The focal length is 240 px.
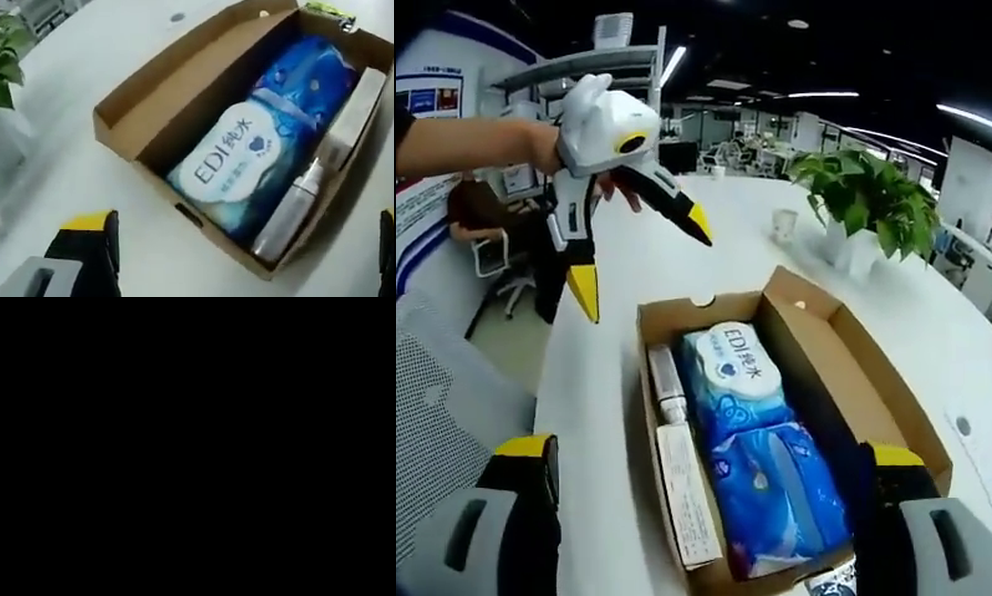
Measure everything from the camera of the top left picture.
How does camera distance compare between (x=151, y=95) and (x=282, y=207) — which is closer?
(x=282, y=207)

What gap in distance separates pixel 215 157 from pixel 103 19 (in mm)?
644

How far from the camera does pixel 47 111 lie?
457mm

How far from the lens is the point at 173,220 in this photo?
269mm

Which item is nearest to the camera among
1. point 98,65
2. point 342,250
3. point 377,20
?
point 342,250

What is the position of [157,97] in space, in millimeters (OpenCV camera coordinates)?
(-61, -74, 344)

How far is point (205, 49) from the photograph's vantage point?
37.7cm

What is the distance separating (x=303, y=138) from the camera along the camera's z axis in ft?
0.739

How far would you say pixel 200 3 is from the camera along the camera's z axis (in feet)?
1.634

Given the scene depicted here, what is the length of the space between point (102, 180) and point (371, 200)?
35.0 cm

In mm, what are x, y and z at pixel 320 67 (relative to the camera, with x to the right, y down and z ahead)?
(145, -95, 240)

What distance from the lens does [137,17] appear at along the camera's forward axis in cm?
54.8

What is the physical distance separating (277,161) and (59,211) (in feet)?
1.090

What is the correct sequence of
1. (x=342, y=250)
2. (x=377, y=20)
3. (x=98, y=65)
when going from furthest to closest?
1. (x=98, y=65)
2. (x=377, y=20)
3. (x=342, y=250)

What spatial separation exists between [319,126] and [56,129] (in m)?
0.463

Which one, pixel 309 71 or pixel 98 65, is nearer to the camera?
pixel 309 71

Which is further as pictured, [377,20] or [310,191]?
[377,20]

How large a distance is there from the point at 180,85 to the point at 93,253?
0.977 ft

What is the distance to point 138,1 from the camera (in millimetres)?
610

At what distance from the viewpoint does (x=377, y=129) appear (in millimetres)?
239

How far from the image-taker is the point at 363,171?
0.224m

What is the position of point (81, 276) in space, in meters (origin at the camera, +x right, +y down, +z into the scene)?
(-0.042, 0.045, 0.065)

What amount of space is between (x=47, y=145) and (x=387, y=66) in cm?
58.4
